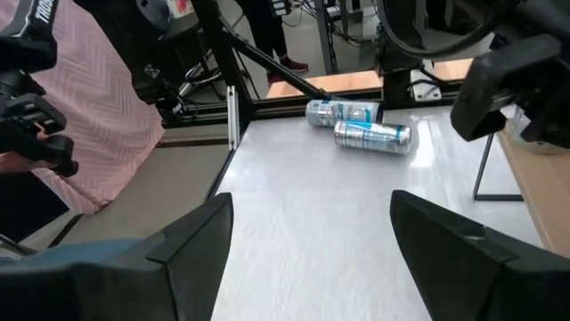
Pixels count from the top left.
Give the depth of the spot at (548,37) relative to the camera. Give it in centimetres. Around 14.1cm
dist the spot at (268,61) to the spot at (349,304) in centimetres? Around 50.5cm
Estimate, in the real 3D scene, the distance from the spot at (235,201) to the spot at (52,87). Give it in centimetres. Around 184.9cm
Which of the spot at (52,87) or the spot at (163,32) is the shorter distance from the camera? The spot at (52,87)
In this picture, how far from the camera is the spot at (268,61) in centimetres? Around 64.7cm
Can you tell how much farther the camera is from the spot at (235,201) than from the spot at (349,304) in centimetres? Around 18.8cm
